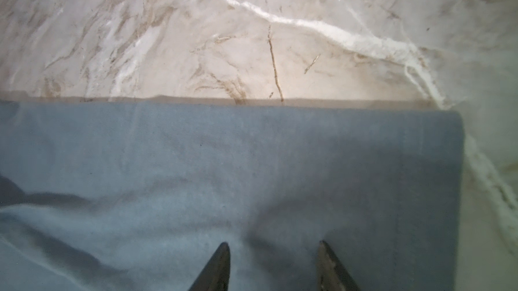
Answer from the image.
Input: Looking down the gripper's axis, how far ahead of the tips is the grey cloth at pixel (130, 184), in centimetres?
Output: about 5.2 cm
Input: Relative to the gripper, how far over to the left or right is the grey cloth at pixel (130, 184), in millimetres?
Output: left 103 mm
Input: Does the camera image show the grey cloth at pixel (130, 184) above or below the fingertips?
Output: above
